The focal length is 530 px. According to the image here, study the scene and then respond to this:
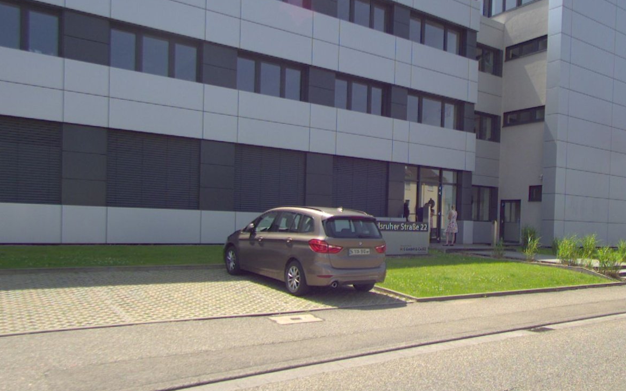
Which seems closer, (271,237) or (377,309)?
(377,309)

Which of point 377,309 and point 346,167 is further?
point 346,167

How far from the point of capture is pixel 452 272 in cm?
1321

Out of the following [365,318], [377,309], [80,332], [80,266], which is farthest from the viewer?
[80,266]

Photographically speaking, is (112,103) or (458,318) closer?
(458,318)

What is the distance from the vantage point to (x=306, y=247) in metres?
9.75

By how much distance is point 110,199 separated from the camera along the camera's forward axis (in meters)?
17.0

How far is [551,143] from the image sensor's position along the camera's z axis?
2369cm

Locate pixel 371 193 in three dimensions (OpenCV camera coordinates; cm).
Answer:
(239, -9, 2173)

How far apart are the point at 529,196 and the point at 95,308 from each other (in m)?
21.8

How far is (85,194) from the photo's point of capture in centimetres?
1654

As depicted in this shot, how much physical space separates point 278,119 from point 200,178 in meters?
3.44

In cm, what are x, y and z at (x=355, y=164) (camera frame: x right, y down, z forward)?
(174, -119, 2141)

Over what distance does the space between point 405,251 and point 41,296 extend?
10.3m

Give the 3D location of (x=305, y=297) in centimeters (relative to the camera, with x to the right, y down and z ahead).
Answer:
(-12, 178, 970)

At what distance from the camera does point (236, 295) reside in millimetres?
9663

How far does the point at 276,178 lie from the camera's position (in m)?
19.7

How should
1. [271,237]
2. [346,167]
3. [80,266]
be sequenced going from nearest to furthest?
1. [271,237]
2. [80,266]
3. [346,167]

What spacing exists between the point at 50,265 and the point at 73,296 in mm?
3113

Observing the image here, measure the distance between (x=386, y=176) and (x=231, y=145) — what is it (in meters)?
6.75

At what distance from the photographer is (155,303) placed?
886 cm

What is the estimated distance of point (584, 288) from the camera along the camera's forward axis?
12.3 metres

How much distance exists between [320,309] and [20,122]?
11.4m
